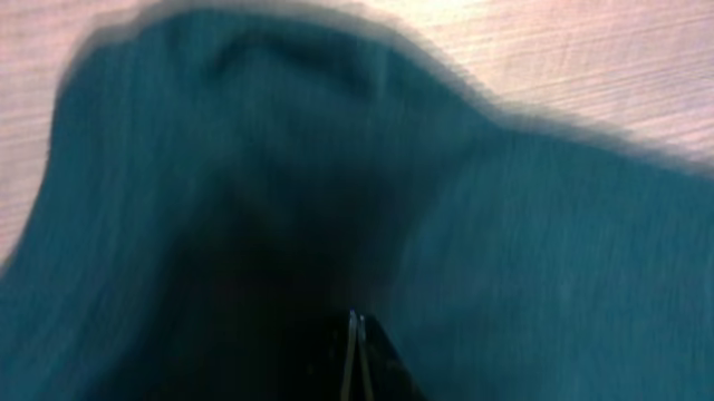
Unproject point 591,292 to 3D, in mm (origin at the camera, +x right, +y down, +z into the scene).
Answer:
(76, 30, 116)

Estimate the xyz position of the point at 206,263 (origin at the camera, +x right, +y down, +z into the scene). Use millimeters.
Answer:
(-44, 18, 105)

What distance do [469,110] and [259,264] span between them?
0.272 feet

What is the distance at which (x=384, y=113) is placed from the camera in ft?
0.381

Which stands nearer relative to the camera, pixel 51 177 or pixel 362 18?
pixel 51 177

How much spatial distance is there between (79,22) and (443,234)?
129 millimetres

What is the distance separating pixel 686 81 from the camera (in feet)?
0.434

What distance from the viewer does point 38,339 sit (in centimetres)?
9.5

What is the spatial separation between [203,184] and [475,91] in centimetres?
9.2

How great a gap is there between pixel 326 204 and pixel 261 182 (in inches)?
0.81

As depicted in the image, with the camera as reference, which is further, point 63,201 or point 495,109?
point 495,109

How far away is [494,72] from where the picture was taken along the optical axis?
123mm

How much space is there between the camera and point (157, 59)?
0.361ft

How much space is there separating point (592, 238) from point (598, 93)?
0.170ft

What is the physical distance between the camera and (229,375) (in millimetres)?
103

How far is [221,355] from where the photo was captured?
0.103 metres

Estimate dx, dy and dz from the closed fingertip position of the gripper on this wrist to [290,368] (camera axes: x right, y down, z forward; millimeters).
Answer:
(-19, 15, 10)

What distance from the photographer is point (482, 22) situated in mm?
127

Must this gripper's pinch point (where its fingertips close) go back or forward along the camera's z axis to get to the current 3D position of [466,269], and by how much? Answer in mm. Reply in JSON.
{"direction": "forward", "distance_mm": 18}

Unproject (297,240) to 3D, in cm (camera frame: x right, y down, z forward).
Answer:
(-1.8, 1.2, 10.8)

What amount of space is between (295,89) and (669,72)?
0.137m

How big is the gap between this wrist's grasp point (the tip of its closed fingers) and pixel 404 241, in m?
0.031

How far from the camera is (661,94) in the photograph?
0.130 metres

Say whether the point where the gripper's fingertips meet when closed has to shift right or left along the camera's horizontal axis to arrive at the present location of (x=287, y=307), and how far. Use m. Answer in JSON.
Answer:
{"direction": "left", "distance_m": 0.020}
